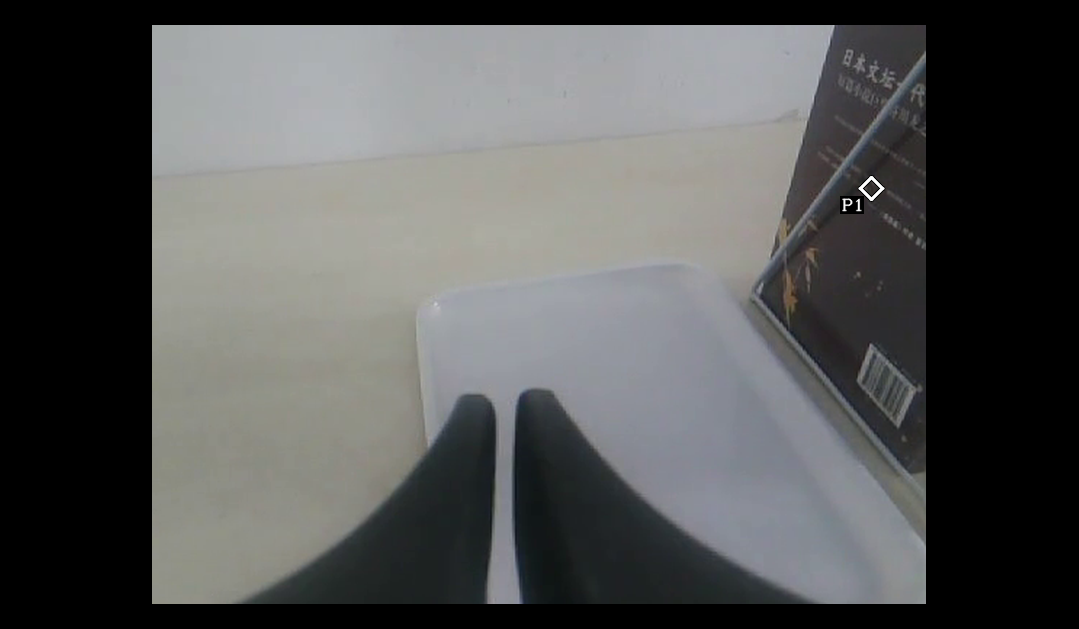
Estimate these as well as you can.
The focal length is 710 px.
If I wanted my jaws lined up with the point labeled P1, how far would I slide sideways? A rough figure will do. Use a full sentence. Measured left/right from the fingertips, the point labeled P1 sits 18 centimetres to the right.
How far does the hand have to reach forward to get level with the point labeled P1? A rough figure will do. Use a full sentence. The fingertips would draw even with the point labeled P1 after a forward move of 25 centimetres.
